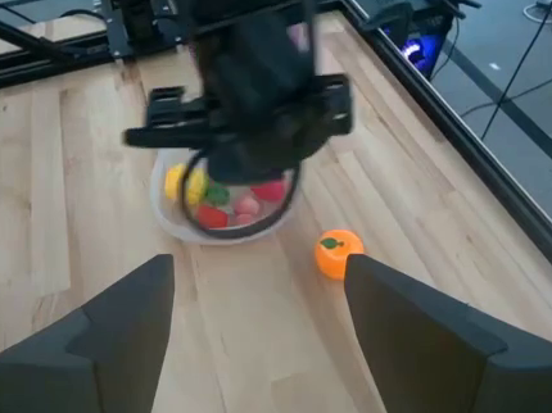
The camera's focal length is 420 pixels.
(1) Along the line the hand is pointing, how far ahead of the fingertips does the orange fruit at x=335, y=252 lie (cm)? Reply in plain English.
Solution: Counting only the direction the gripper points, the orange fruit at x=335, y=252 is ahead of the jaw tips by 29.5 cm.
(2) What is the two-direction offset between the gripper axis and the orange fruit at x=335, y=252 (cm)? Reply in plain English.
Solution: The alignment correction needed for the orange fruit at x=335, y=252 in gripper coordinates is 10.4 cm to the right and 15.4 cm down.
